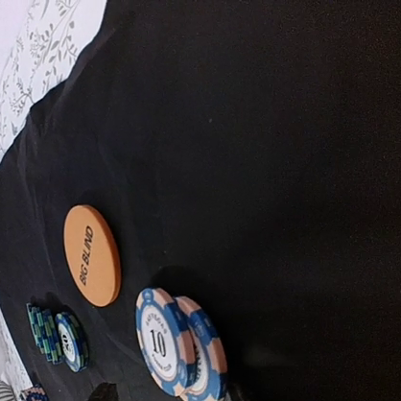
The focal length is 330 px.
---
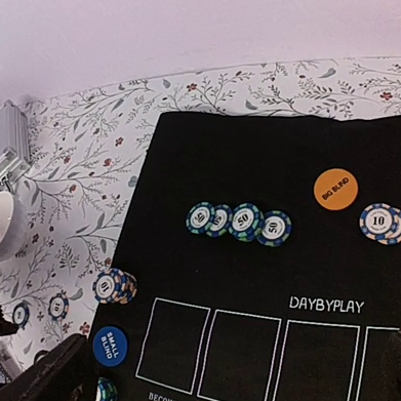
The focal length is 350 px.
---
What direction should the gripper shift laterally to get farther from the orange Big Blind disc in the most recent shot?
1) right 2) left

2

